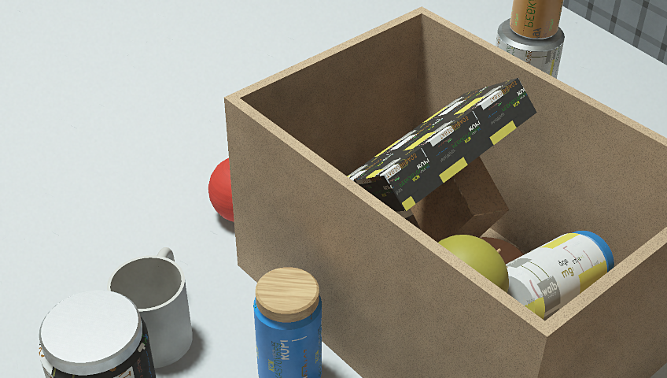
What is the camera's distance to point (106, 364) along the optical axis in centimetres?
73.6

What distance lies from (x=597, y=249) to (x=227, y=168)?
0.401m

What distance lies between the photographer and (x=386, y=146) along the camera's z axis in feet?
3.486

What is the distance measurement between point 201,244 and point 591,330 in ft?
1.553

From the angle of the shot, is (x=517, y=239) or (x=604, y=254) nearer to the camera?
(x=604, y=254)

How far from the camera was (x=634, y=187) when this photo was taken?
86.0 centimetres

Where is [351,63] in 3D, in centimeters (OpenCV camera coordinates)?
(1.9, -12.8, 94.6)

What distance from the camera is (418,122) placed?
1.066 metres

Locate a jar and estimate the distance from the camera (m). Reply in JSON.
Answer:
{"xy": [288, 324], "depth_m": 0.806}

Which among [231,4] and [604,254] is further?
[231,4]

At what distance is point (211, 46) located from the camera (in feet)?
4.401

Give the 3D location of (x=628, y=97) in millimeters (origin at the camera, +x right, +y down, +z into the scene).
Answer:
(397, -123, 1252)

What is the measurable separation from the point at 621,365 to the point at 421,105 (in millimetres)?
377

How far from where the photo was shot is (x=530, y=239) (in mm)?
1004

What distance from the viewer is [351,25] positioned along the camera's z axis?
1.388 metres

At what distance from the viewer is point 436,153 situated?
81.8 centimetres

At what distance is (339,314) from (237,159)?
17.7cm

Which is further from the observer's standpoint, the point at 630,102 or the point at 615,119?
the point at 630,102
